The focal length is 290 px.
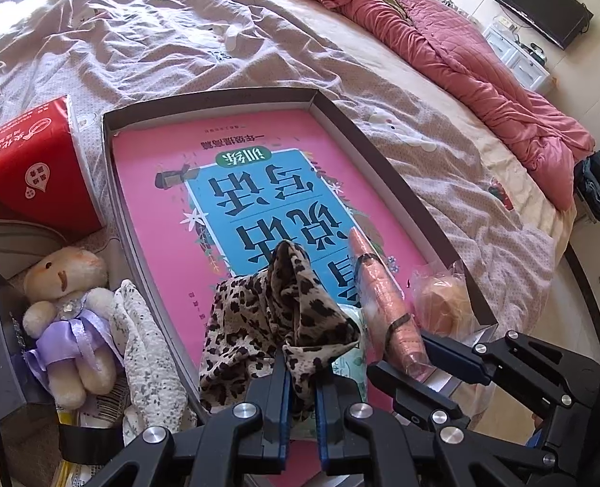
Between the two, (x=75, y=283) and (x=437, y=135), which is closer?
(x=75, y=283)

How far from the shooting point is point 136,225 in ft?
0.578

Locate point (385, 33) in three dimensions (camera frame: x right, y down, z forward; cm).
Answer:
(23.4, -60.8, 65.2)

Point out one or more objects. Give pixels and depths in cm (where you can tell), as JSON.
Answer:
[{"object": "leopard-print cloth", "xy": [268, 321], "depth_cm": 12.1}, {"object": "lace cloth", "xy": [145, 349]}, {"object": "shallow grey box", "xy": [384, 168], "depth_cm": 26.5}, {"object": "pink quilt", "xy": [440, 49], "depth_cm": 58.2}, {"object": "bagged tan puff", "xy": [440, 298], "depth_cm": 18.4}, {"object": "red tissue package", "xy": [7, 179]}]

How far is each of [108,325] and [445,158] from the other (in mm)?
405

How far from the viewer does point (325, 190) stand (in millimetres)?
252

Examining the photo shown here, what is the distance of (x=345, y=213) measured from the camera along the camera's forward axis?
0.246 metres

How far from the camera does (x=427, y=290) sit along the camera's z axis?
19.3 centimetres

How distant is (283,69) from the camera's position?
13.17 inches

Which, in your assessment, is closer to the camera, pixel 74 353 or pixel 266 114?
pixel 74 353

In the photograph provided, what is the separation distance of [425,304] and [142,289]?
0.598 feet

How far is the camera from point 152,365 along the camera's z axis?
98mm

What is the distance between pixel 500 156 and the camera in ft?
1.671

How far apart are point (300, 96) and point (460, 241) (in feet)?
0.762

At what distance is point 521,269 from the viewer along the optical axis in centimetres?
30.3

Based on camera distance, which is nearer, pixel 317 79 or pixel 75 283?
pixel 75 283

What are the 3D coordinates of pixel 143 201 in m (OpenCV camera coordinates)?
(-0.111, -0.032, 0.186)

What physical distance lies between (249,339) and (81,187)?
139 mm
